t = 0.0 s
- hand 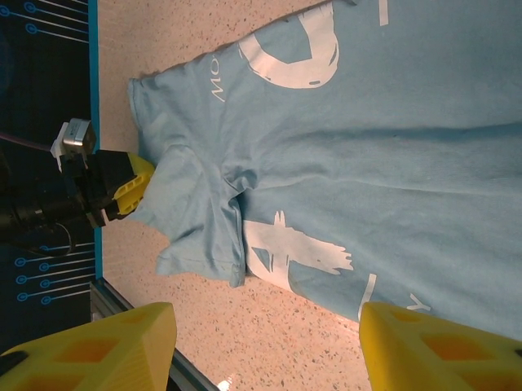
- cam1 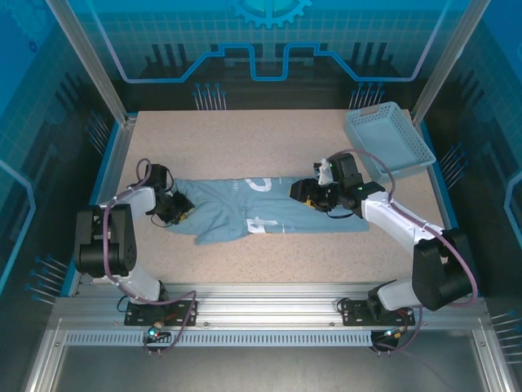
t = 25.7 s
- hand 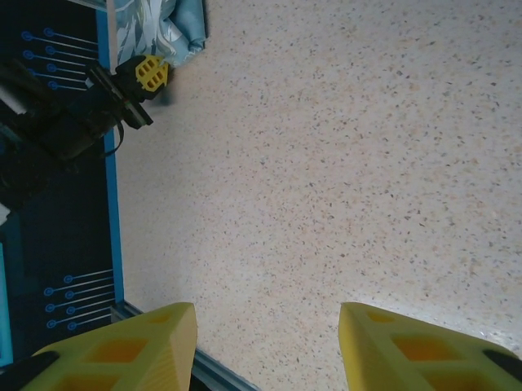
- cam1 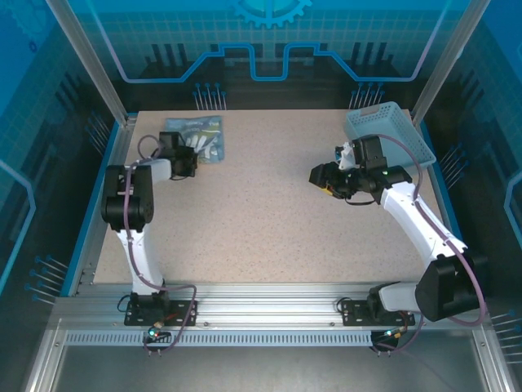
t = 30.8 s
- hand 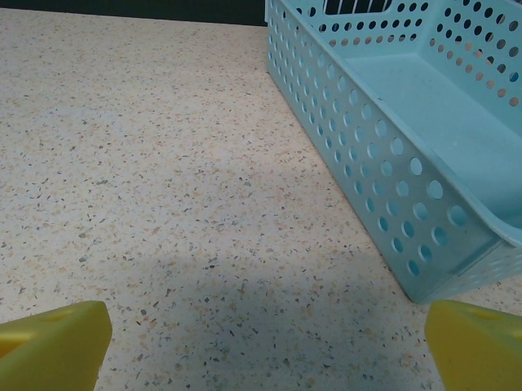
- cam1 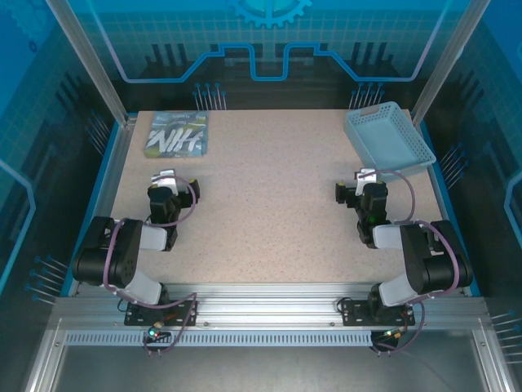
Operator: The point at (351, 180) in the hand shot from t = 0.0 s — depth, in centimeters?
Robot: Depth: 21.6 cm.
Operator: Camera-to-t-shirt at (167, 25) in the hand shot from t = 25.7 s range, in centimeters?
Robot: The t-shirt at (167, 25) in the hand shot from t = 25.7 s sits about 40.8 cm away.
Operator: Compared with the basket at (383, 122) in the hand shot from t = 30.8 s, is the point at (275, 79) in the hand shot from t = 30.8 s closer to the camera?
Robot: Nope
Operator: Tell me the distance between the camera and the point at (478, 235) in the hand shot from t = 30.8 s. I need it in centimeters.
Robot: I'd estimate 12.1 cm.
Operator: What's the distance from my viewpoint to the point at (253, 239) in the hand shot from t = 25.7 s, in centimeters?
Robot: About 38.1 cm from the camera.
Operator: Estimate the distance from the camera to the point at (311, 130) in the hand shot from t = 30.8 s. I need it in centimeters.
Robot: I'd say 25.2 cm.
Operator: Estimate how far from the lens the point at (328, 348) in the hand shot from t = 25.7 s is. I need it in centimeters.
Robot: About 31.4 cm from the camera.
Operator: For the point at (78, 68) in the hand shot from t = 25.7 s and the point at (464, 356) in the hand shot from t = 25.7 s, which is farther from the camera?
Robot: The point at (78, 68) in the hand shot from t = 25.7 s is deeper.
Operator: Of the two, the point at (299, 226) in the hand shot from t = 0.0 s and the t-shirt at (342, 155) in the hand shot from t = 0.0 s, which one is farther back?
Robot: It would be the point at (299, 226) in the hand shot from t = 0.0 s.
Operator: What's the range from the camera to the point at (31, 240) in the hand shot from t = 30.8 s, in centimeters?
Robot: Estimated at 18.8 cm.
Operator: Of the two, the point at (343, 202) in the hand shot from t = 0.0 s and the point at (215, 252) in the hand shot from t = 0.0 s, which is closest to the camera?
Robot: The point at (343, 202) in the hand shot from t = 0.0 s is closer.
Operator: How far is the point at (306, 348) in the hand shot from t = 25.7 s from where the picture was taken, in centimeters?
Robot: Somewhere near 33.4 cm.
